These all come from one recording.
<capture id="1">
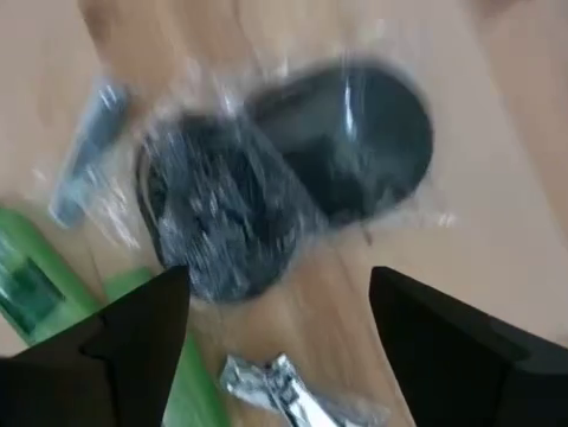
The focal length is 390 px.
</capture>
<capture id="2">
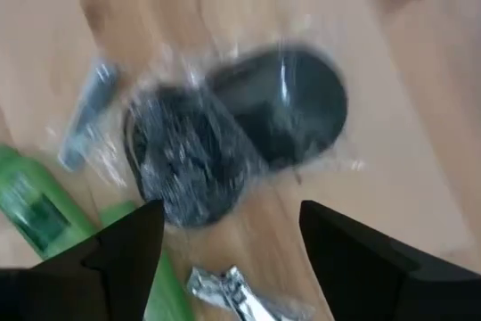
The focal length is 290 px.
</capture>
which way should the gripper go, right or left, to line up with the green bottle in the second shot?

Left

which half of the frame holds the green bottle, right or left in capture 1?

Left

